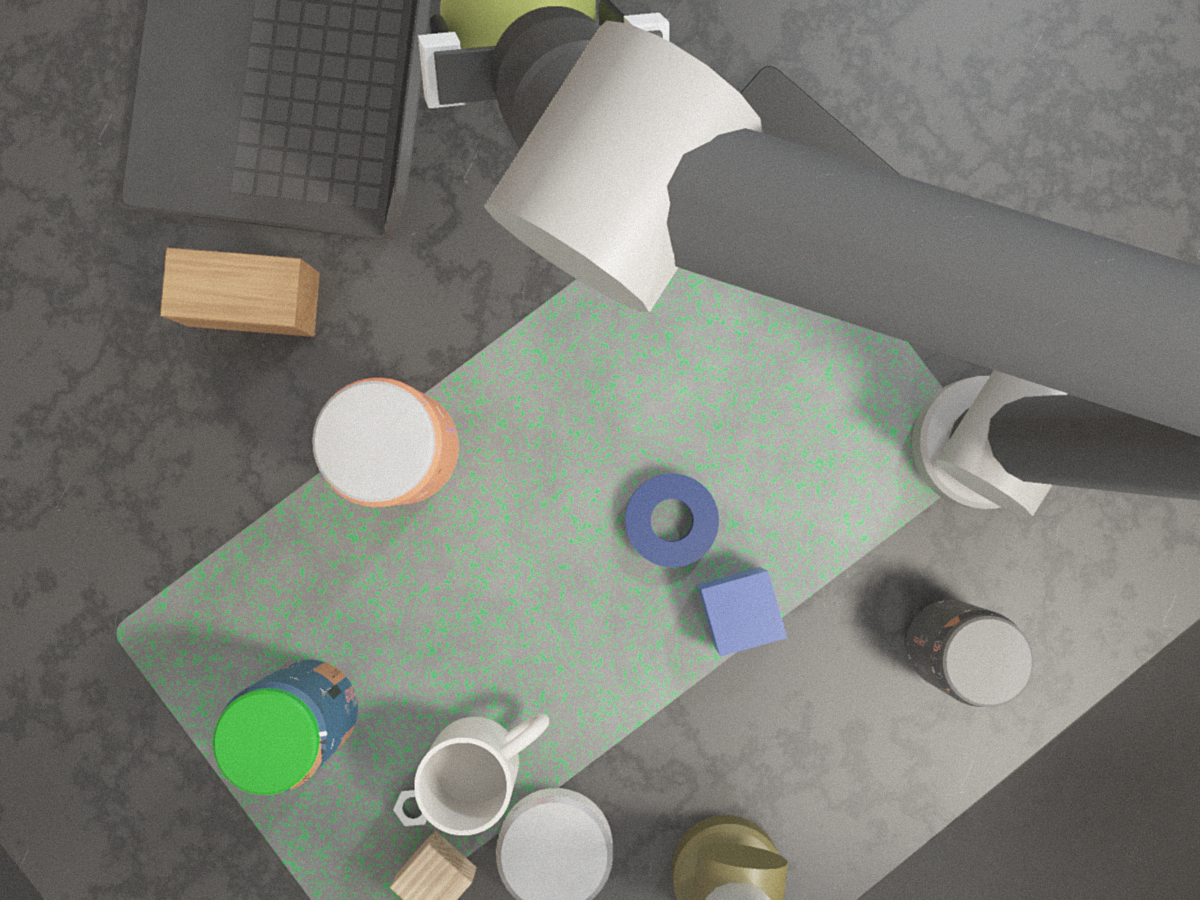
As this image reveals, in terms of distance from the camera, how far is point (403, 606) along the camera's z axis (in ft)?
3.430

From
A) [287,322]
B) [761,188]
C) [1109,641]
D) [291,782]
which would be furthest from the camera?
[1109,641]

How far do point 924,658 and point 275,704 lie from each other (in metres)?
0.448

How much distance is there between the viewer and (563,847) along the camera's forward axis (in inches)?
39.61

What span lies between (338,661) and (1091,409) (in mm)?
573

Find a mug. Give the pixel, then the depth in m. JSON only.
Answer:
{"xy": [472, 772], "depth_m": 1.038}

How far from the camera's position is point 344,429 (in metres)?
0.912

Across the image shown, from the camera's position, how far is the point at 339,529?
1047 millimetres

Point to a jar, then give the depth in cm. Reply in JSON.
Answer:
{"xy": [970, 653], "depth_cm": 93.7}

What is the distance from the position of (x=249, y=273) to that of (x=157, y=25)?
0.728ft

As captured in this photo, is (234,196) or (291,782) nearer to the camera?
(291,782)

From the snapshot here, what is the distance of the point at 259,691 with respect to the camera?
90.1 cm

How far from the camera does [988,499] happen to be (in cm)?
97.8

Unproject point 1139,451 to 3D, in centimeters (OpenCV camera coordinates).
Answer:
(27.2, 0.1, 69.9)

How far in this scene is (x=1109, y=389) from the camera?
1.585 ft

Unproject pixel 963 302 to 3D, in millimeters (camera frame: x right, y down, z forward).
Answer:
(126, -51, 482)

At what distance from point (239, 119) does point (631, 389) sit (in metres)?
0.358

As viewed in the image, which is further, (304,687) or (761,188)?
(304,687)

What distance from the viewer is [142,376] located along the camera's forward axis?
1052mm
